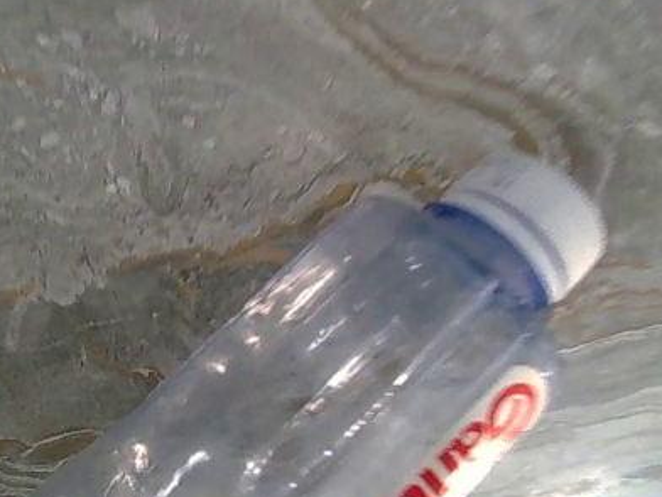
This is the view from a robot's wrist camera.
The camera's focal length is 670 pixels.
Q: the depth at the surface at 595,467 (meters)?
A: 0.174m.
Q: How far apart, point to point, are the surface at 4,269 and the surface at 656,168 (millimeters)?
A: 168mm.
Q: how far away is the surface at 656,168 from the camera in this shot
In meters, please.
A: 0.188m.
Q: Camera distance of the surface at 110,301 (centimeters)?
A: 14.6cm.
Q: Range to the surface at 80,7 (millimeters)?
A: 151mm.
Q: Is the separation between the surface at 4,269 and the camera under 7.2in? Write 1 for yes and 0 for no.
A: 1
